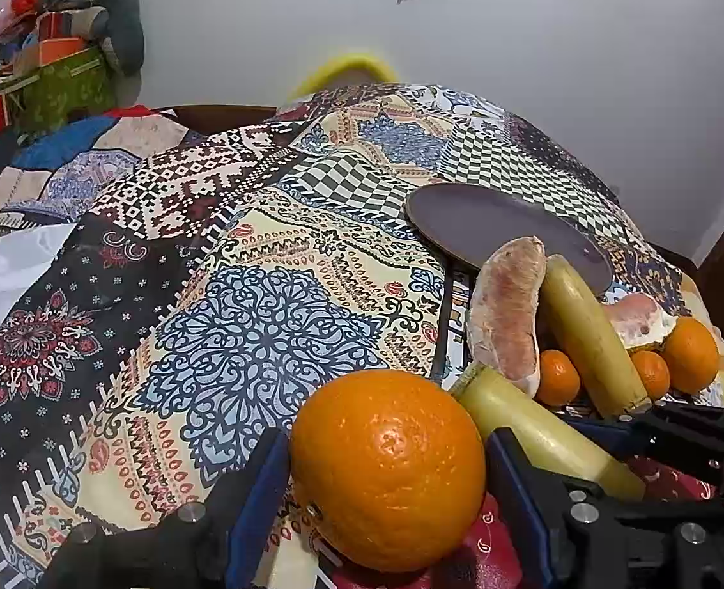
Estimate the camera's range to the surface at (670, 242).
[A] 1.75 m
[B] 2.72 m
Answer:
A
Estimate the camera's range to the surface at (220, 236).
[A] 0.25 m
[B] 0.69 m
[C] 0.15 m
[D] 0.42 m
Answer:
A
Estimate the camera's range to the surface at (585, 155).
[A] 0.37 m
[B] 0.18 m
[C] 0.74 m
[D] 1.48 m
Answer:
D
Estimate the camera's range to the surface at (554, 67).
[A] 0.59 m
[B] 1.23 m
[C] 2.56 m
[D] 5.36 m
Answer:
B
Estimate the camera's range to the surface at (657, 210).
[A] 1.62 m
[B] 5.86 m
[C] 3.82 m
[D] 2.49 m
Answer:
A
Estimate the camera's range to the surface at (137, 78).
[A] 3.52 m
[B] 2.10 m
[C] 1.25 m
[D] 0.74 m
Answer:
C
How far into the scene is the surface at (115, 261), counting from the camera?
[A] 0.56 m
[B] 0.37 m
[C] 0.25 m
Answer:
C
